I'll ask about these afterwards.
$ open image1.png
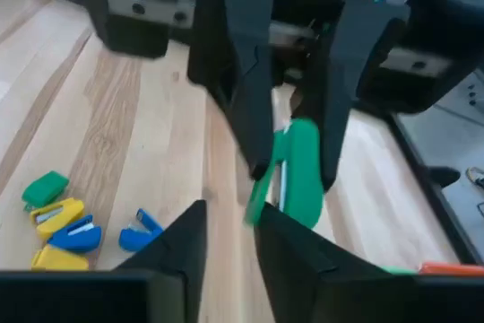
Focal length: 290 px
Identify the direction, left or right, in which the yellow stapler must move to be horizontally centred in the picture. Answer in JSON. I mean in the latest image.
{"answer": "right"}

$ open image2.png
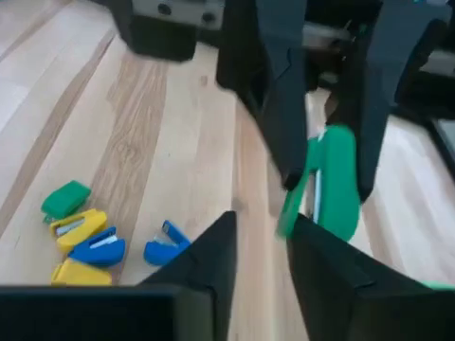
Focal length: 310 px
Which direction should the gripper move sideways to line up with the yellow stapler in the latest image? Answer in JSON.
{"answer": "left"}

